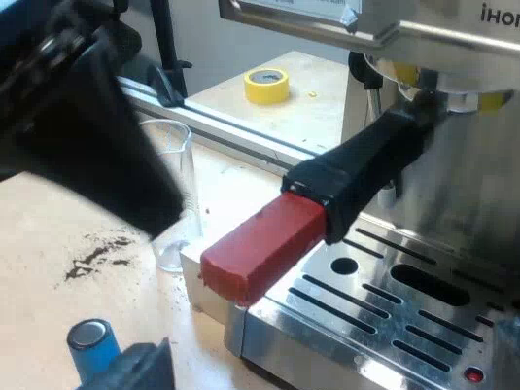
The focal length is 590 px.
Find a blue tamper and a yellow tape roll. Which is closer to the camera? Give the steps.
Blue tamper: pixel (92, 348), depth ≈ 33.3 cm
Yellow tape roll: pixel (265, 86), depth ≈ 72.1 cm
Compare the depths: 33.3 < 72.1
Closer to the camera: blue tamper
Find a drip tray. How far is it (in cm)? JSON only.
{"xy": [389, 319], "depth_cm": 36.3}
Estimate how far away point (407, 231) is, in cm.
43.3
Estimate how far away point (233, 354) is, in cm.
40.1
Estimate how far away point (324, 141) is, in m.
0.656
